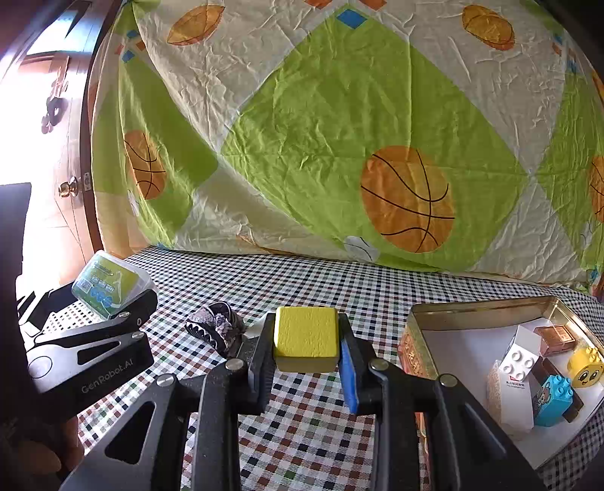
[request] What's the range from the camera to pixel (480, 374)?
(A) 337 mm (B) 163 mm
[reply] (B) 163 mm
[request] What's the range from the camera to pixel (266, 120)?
(A) 534 mm (B) 308 mm
[reply] (B) 308 mm
[request] What's the range from the camera to pixel (253, 220)?
(A) 188 mm (B) 409 mm (C) 888 mm
[reply] (B) 409 mm
[request] What's the range from the camera to pixel (411, 229)?
(A) 327 mm (B) 157 mm (C) 227 mm
[reply] (A) 327 mm
[request] What's the range from the camera to pixel (380, 118)?
(A) 275 mm (B) 490 mm
[reply] (A) 275 mm
[request] What's the range from the camera to pixel (124, 322)?
(A) 215 mm (B) 991 mm (C) 100 mm (D) 462 mm
[reply] (C) 100 mm
[request] What's the distance from my viewpoint to pixel (390, 214)?
(A) 326 mm (B) 663 mm
[reply] (A) 326 mm
